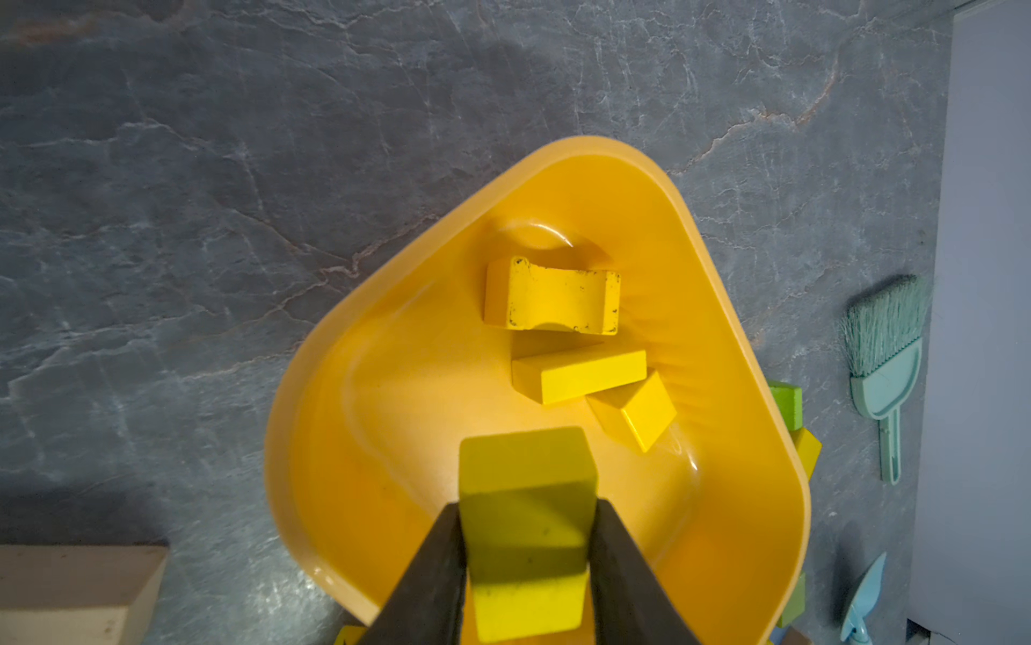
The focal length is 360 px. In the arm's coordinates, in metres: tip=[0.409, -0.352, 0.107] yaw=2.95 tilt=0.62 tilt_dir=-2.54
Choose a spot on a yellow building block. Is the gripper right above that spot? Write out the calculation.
Yellow building block: pixel (524, 486)
Spot straight below the gripper: (520, 522)
Error right in the image ≈ -0.008 m
Error up in the image ≈ 0.019 m
Image right, in the arm's axes = (cos(yaw), sin(yaw)) = (cos(2.95), sin(2.95)) = (-0.982, 0.190)
Image up, in the arm's axes = (-sin(yaw), cos(yaw)) = (-0.190, -0.982)
Move = error right × image right + error up × image up = -0.008 × (-0.982, 0.190) + 0.019 × (-0.190, -0.982) = (0.004, -0.020) m
Goal = tip + move = (0.409, -0.352) + (0.004, -0.020) = (0.413, -0.372) m
Distance to move = √(0.004² + (-0.020)²) = 0.02040 m
Lined up (within 0.02 m)? 0.02040 ≥ 0.02, so no
